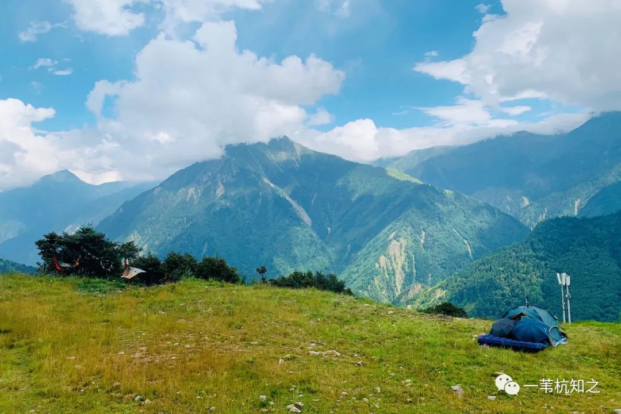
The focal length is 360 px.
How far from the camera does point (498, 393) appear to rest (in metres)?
11.6

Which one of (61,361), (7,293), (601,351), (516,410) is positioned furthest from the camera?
(7,293)

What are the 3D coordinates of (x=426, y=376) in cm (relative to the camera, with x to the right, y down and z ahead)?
(415, 609, 1284)

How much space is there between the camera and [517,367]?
45.7 ft

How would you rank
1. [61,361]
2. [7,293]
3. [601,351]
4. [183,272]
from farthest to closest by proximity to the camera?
[183,272] > [7,293] > [601,351] > [61,361]

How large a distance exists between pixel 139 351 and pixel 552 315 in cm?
2219

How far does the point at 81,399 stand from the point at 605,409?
49.7ft

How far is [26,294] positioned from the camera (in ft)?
74.6

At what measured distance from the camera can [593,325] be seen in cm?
2447

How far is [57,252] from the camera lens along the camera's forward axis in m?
31.6

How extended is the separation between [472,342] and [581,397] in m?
5.72

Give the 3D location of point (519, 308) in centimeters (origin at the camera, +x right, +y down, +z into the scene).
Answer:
(1199, 582, 2056)

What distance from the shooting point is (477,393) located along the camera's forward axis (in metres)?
11.6

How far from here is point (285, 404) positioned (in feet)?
34.4

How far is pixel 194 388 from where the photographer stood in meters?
11.1

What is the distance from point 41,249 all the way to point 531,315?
36.9m

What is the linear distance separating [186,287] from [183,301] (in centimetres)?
486

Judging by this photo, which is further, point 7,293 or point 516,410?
point 7,293

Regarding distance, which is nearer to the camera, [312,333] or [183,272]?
[312,333]

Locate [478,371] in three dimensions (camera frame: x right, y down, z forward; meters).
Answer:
(6.29, 6.14, 13.41)

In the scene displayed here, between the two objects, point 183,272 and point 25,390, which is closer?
point 25,390

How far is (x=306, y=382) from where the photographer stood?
11961 mm

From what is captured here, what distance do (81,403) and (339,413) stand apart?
730cm
